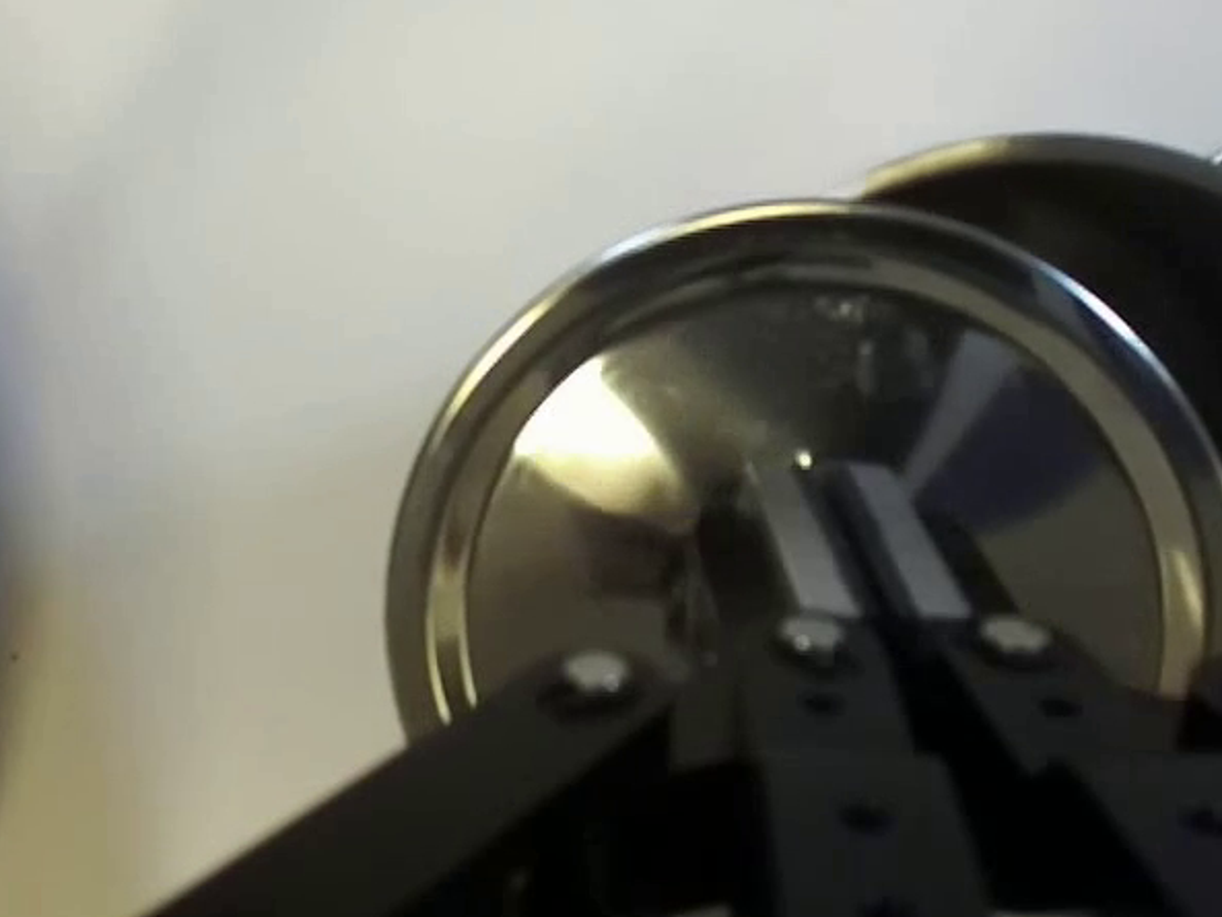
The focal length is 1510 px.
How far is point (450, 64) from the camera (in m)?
0.246
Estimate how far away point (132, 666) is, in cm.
26.7
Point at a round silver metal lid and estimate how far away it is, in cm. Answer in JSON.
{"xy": [796, 334], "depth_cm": 18.1}
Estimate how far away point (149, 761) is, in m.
0.270
